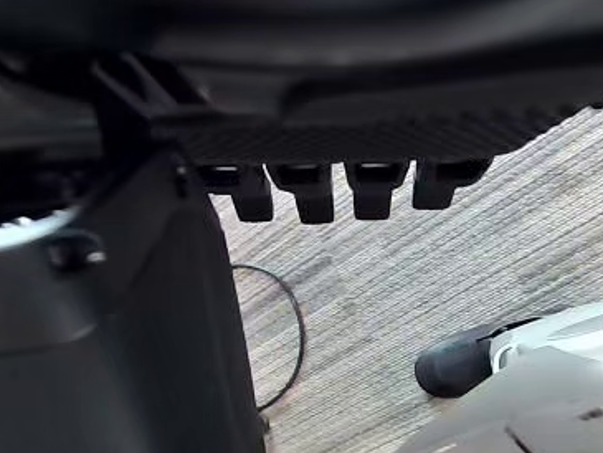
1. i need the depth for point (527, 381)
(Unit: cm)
Approximately 13 centimeters.
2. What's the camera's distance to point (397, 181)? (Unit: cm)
Somewhere near 11 centimeters.
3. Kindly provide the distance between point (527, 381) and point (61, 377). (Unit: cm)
The distance is about 13 centimeters.
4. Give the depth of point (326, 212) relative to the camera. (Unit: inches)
Roughly 5 inches.
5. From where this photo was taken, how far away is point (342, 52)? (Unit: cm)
Depth: 5 centimeters.
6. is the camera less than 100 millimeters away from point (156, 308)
Yes
